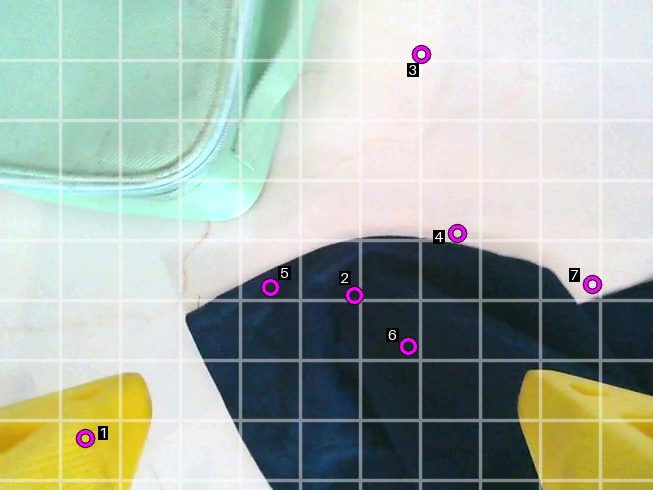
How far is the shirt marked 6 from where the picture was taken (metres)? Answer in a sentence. The camera is separated from the shirt marked 6 by 0.244 m.
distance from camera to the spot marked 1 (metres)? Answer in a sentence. In camera coordinates, the spot marked 1 has a depth of 0.072 m.
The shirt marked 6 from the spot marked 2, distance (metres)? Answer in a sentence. Measured in 3D, the distance from the shirt marked 6 to the spot marked 2 is 0.045 m.
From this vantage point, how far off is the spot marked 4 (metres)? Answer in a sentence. The z-distance from the camera to the spot marked 4 is 0.247 m.
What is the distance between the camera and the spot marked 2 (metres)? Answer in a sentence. The distance between the lens and the spot marked 2 is 0.253 m.
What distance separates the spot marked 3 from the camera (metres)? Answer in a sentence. The spot marked 3 has a depth from the camera of 0.261 m.
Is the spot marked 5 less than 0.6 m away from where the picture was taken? yep
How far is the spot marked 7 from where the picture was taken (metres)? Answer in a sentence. The spot marked 7 is at a depth of 0.231 m.
